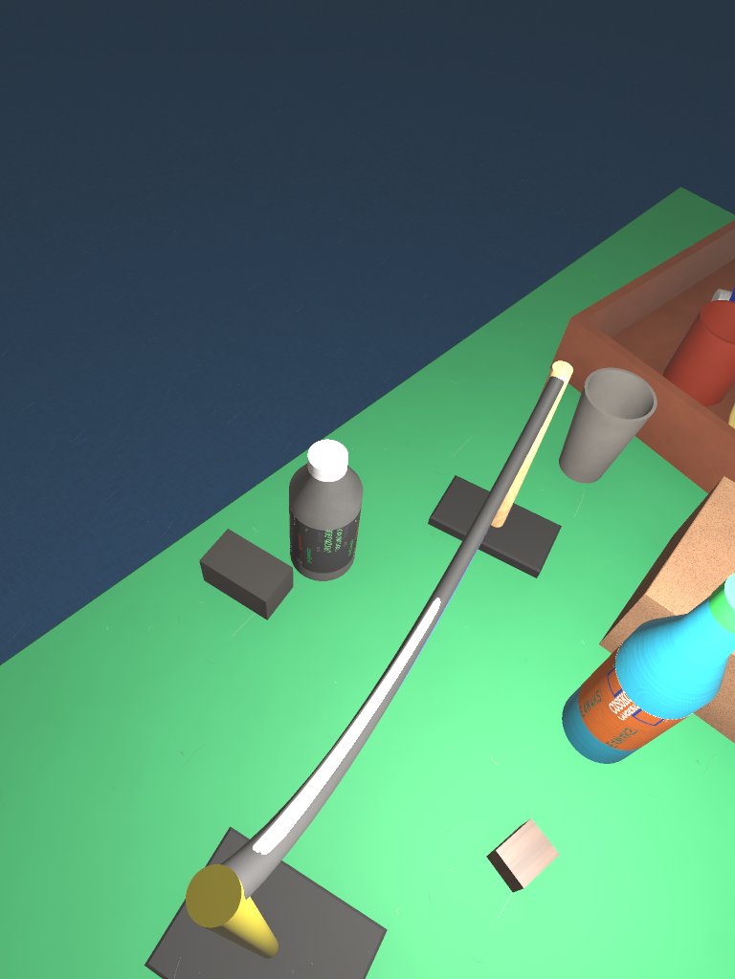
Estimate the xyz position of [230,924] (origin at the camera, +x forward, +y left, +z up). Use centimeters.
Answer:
(16.0, 3.2, -10.1)

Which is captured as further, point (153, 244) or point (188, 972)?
point (153, 244)

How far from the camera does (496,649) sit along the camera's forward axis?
58.6 cm

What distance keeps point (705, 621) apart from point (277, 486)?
400mm

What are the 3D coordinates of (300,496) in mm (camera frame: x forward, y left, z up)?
(529, 52, -5)

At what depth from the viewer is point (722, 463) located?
0.671 metres

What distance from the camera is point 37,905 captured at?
456 millimetres

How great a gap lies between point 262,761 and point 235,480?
0.937m

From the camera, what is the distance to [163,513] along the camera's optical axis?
1.350 meters

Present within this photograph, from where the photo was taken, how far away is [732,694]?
521 mm

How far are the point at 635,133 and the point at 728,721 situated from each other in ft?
7.861

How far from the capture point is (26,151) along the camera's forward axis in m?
2.017

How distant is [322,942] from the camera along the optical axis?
445mm

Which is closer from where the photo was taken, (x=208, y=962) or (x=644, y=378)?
(x=208, y=962)

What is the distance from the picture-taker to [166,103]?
7.331 feet

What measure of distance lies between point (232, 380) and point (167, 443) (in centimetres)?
22.1

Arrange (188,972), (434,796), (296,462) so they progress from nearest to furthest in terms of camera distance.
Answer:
(188,972) < (434,796) < (296,462)
